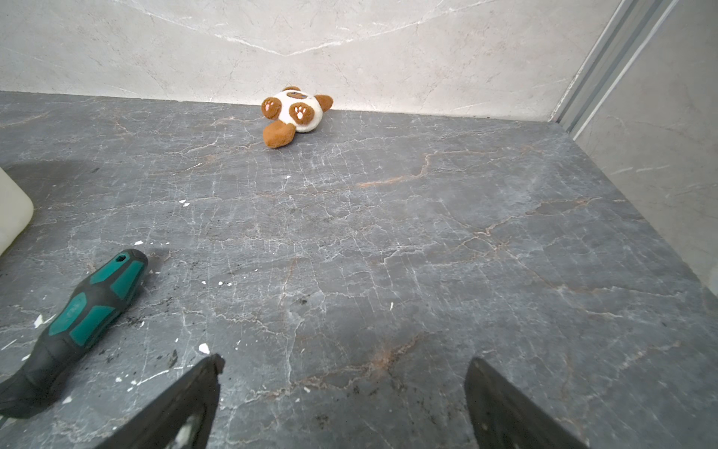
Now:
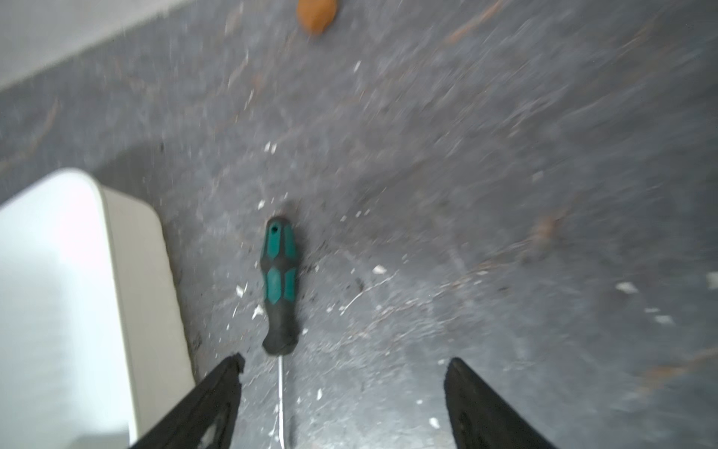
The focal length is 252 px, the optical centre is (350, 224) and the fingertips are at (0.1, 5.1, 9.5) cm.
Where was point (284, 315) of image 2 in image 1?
[54, 357]
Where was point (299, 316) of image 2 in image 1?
[77, 376]
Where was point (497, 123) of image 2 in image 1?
[373, 251]
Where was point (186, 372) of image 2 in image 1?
out of view
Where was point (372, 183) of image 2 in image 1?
[249, 261]
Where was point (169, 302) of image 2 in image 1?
out of view
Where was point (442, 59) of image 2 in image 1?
[350, 195]
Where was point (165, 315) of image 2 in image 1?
out of view
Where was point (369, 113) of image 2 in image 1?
[278, 208]
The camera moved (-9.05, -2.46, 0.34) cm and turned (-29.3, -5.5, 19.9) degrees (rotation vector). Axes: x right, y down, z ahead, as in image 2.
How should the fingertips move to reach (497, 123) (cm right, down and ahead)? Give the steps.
In image 1: (373, 251)
Lens distortion: small
Corrected for the turn = (373, 251) rotated by (29.3, 5.5, -19.9) degrees = (385, 103)
Parallax in x = 385 - 497 = -112 px
Pixels from centre = 385 - 350 = 35 px
Depth = (focal length · move right - pixels from centre · move ahead) / parallax = (252 · (-9.05) - 35 · 0.34) / (-112) = (-2280.6 - 11.9) / (-112) = -2292.5 / (-112) = 20.5 cm
Right of the camera ≈ 12.1 cm
Down from the camera ≈ -7.7 cm
From the fingertips = (right, down, depth) - fingertips = (12.1, -7.7, 20.5) - (0.1, 5.1, 9.5) = (12.0, -12.8, 11.0) cm
If I closed now, would that point be between the fingertips? no
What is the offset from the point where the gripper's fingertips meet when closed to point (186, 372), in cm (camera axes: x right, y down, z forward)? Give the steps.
In image 1: out of view, so can't triangulate
Depth ≈ 21.4 cm
Right of the camera ≈ -14.0 cm
Down from the camera ≈ 11.7 cm
From the fingertips = (right, down, depth) - fingertips = (-14.0, 11.7, 21.4) - (0.1, 5.1, 9.5) = (-14.1, 6.6, 11.9) cm
If I closed now, would that point be between the fingertips? no
